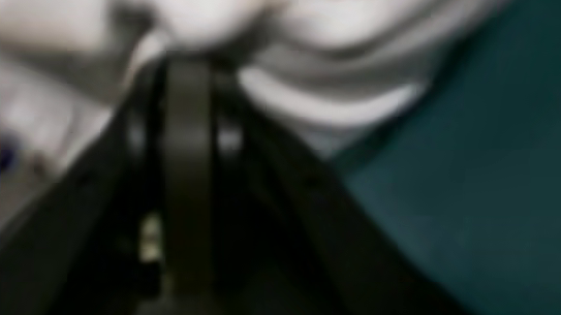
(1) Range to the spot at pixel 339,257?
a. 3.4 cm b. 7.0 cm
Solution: b
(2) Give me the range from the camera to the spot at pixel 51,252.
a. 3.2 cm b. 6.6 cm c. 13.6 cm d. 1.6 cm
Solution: b
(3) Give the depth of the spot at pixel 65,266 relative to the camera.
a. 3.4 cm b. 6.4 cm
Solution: b
